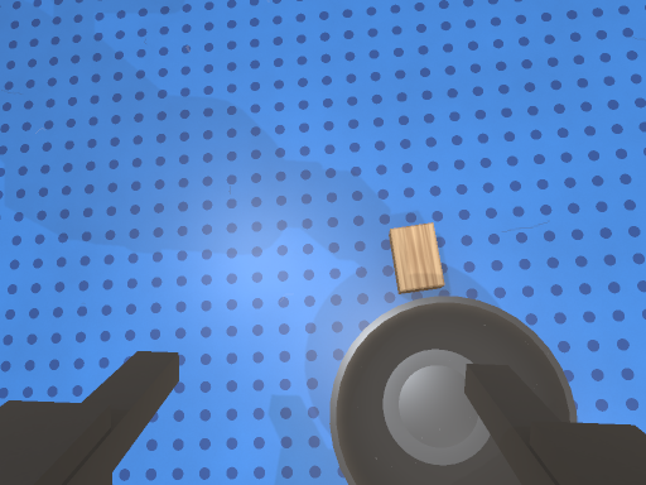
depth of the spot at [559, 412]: 213 mm
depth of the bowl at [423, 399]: 246 mm
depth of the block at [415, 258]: 246 mm
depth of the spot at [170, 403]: 262 mm
